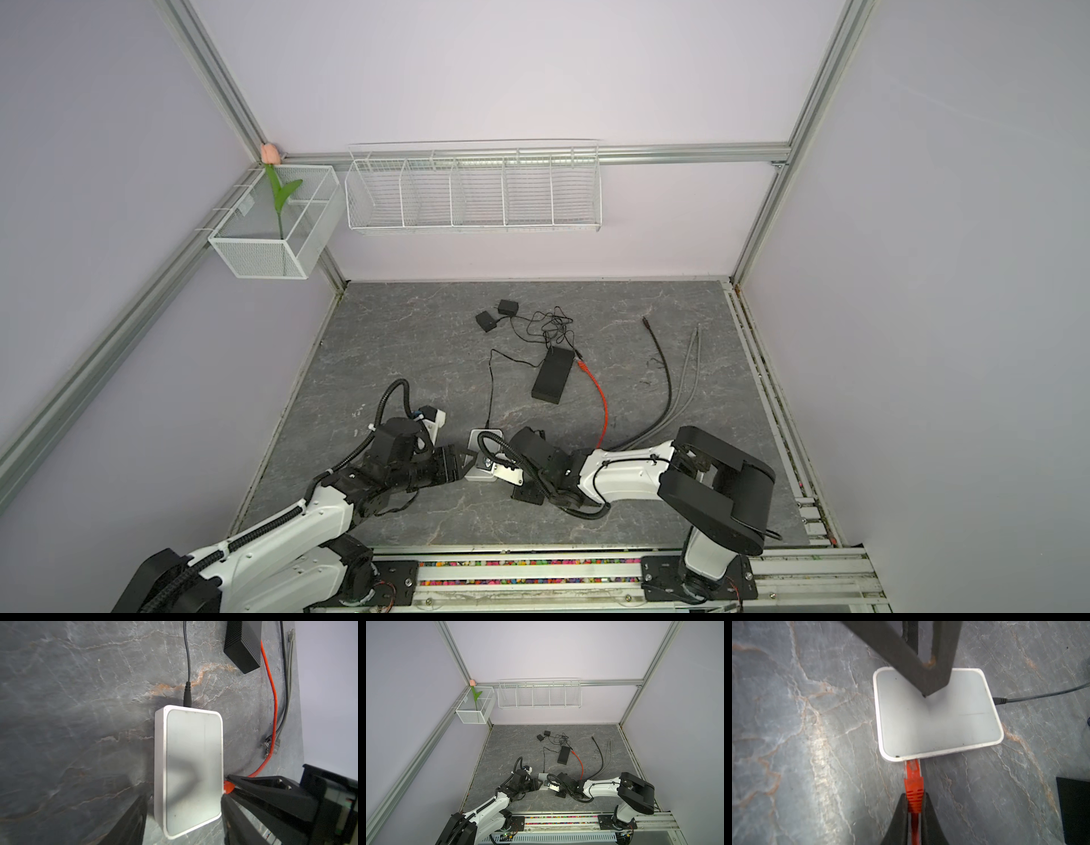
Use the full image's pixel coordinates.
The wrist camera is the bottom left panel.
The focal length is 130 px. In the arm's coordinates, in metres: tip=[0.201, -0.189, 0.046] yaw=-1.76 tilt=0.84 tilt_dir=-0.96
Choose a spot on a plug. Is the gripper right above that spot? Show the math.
Plug: pixel (228, 787)
Spot straight below the gripper: (172, 799)
Error right in the image ≈ 0.083 m
Error up in the image ≈ -0.008 m (measured in the arm's xy plane; from this camera angle, the point appears above the landing spot)
Image right, in the arm's axes = (cos(yaw), sin(yaw)) = (cos(-1.76), sin(-1.76)) = (-0.188, -0.982)
Image up, in the arm's axes = (-sin(yaw), cos(yaw)) = (0.982, -0.188)
Move = error right * image right + error up * image up = 0.083 * (-0.188, -0.982) + (-0.008) * (0.982, -0.188) = (-0.023, -0.080) m
Target = tip + move = (0.201, -0.189) + (-0.023, -0.080) = (0.178, -0.269) m
Length of the move = sqrt((-0.023)^2 + (-0.080)^2) = 0.083 m
Lined up (within 0.02 m)? 0.083 >= 0.02, so no
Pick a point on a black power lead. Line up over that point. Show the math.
Black power lead: pixel (187, 694)
Spot straight below the gripper: (172, 799)
Error right in the image ≈ 0.027 m
Error up in the image ≈ 0.091 m
Image right, in the arm's axes = (cos(yaw), sin(yaw)) = (cos(-1.76), sin(-1.76)) = (-0.188, -0.982)
Image up, in the arm's axes = (-sin(yaw), cos(yaw)) = (0.982, -0.188)
Move = error right * image right + error up * image up = 0.027 * (-0.188, -0.982) + 0.091 * (0.982, -0.188) = (0.084, -0.044) m
Target = tip + move = (0.201, -0.189) + (0.084, -0.044) = (0.285, -0.233) m
Length of the move = sqrt(0.084^2 + (-0.044)^2) = 0.095 m
Lined up before moving (within 0.02 m)? 0.095 >= 0.02, so no
